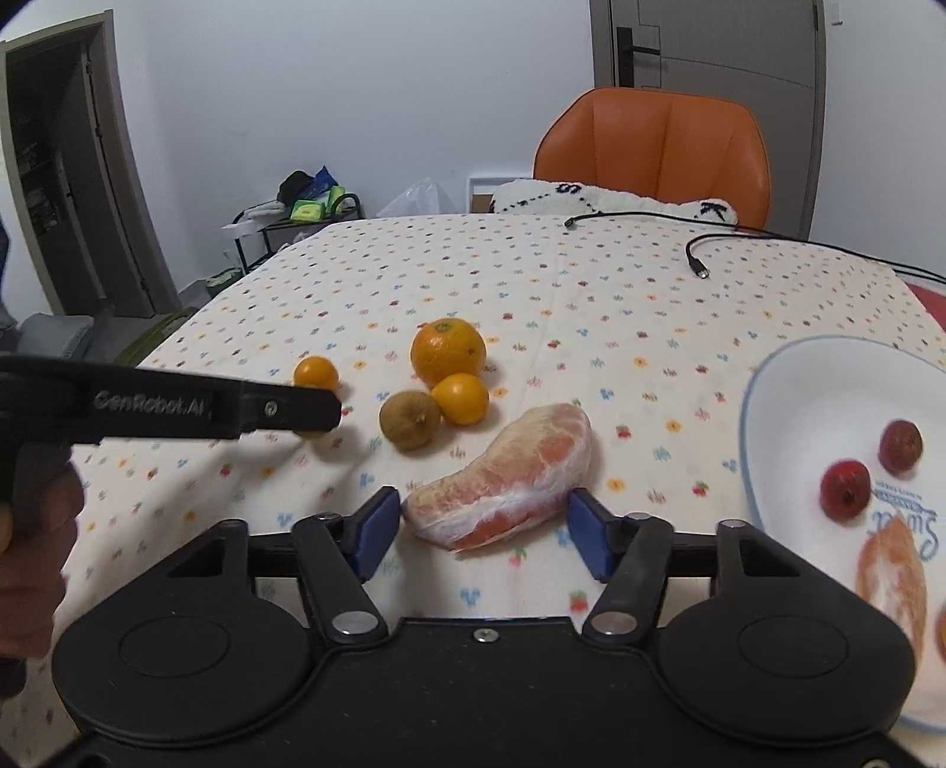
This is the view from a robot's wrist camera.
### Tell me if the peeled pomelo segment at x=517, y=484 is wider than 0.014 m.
yes

